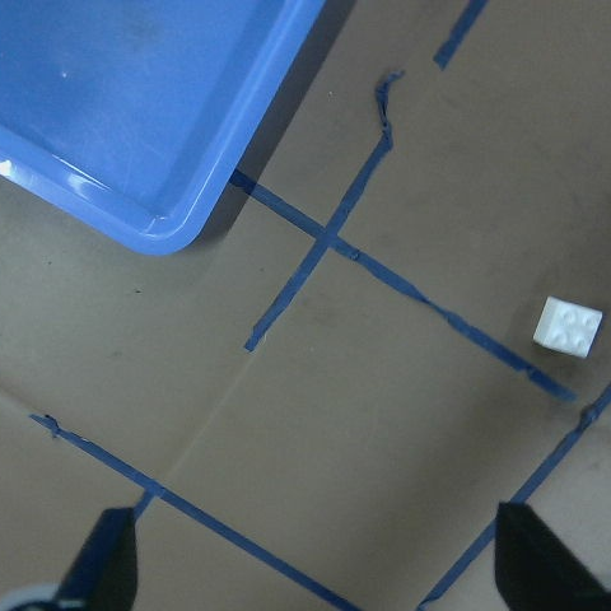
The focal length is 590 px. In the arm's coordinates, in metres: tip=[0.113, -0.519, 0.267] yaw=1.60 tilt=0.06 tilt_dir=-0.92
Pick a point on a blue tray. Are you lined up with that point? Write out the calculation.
Blue tray: at (120, 108)
Spot straight below the gripper: (304, 328)
Gap right in the picture: about -0.125 m
Gap up in the picture: about 0.158 m
Picture right, in the arm's axes = (cos(yaw), sin(yaw)) = (cos(1.60), sin(1.60)) = (-0.029, 1.000)
Picture up, in the arm's axes = (-sin(yaw), cos(yaw)) = (-1.000, -0.029)
Move = gap right * picture right + gap up * picture up = -0.125 * (-0.029, 1.000) + 0.158 * (-1.000, -0.029) = (-0.154, -0.130) m
Target = tip + move = (0.113, -0.519) + (-0.154, -0.130) = (-0.041, -0.649) m
Length of the move = sqrt((-0.154)^2 + (-0.130)^2) = 0.202 m
Lined up (within 0.02 m)? 0.202 >= 0.02, so no
